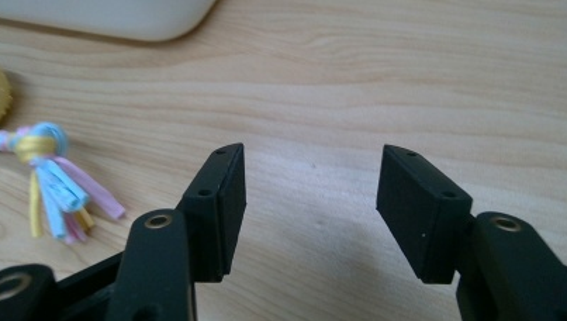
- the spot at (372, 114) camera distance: 15.3 centimetres
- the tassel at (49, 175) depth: 12.3 centimetres
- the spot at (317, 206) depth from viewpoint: 13.3 centimetres
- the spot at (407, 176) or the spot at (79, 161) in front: the spot at (407, 176)
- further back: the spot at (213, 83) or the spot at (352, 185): the spot at (213, 83)
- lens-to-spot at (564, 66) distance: 15.7 centimetres
